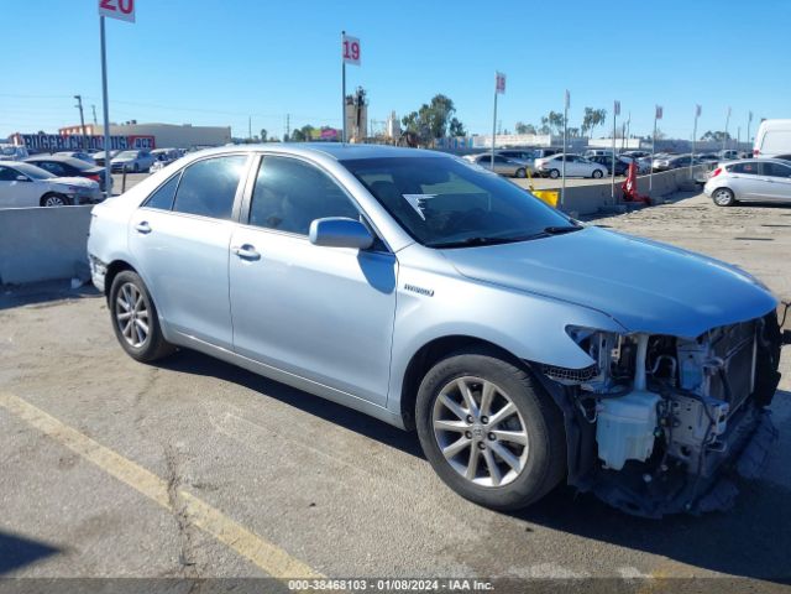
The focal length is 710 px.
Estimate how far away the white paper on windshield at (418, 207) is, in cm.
405.5
